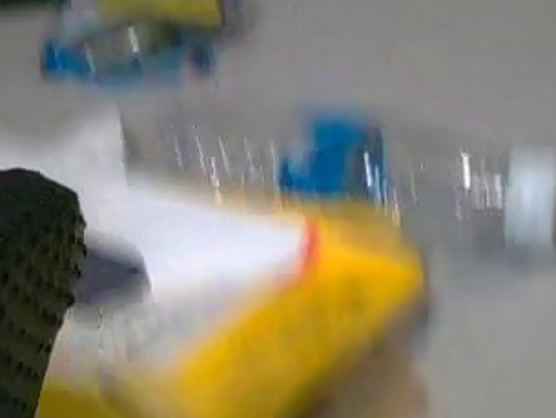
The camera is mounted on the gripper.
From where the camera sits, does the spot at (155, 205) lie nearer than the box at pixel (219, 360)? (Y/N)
N.
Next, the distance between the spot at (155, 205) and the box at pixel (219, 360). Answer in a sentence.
The vector from the spot at (155, 205) to the box at pixel (219, 360) has a length of 80 mm.
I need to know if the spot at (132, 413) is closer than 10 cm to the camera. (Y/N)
N.
